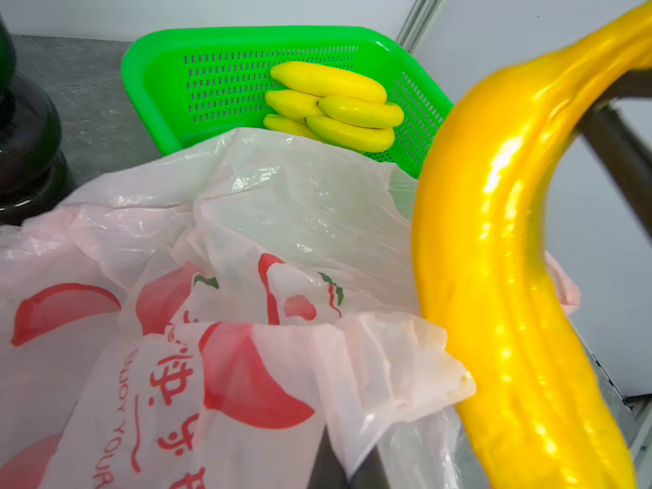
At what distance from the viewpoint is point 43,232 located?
0.205m

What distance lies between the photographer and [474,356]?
0.103 m

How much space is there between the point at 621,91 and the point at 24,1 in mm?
558

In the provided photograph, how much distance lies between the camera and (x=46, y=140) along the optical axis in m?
0.228

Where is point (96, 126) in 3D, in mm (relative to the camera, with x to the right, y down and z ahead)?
(-240, -116, 353)

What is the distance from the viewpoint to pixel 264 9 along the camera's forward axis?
1.678ft

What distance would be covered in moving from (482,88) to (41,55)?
0.468 m

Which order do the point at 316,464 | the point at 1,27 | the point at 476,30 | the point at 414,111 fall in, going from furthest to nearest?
the point at 476,30 > the point at 414,111 > the point at 1,27 > the point at 316,464

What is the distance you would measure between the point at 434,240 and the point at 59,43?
19.21 inches

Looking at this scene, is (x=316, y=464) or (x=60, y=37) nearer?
(x=316, y=464)

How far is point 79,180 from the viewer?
319 millimetres

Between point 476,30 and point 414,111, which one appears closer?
point 414,111

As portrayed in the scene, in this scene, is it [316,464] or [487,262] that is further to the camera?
[487,262]

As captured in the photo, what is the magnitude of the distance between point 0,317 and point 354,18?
2.065ft

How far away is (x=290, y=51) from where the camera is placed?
1.310ft

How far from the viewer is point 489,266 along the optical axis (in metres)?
0.108

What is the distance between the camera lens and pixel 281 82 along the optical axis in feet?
1.298

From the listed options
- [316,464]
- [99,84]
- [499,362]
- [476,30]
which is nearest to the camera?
[316,464]

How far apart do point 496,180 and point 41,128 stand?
278 mm

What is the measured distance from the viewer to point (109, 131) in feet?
1.168

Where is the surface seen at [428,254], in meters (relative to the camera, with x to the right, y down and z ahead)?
(0.037, 0.003, 0.113)

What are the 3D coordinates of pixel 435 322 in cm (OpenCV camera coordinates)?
(3.8, 2.6, 11.0)
